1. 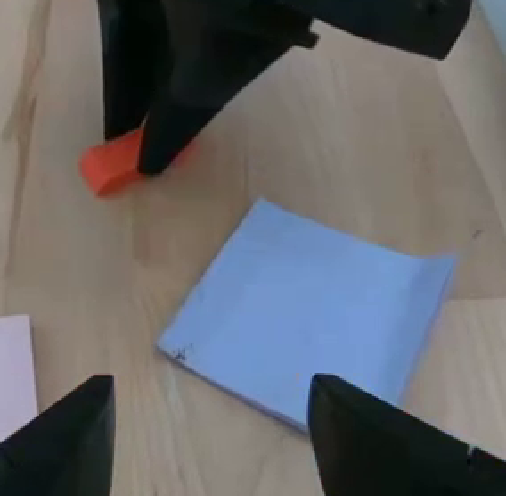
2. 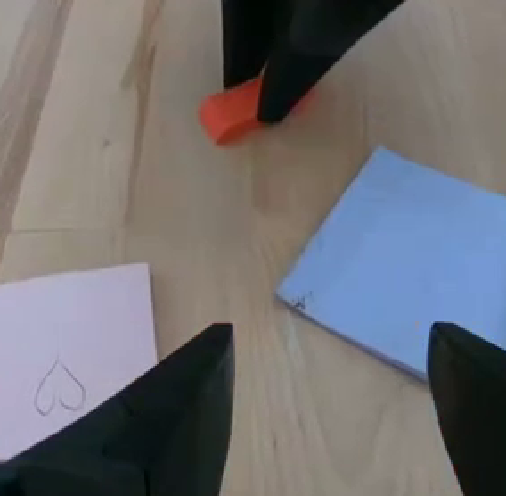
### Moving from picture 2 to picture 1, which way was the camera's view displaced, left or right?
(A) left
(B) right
B

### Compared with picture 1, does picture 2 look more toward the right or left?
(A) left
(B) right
A

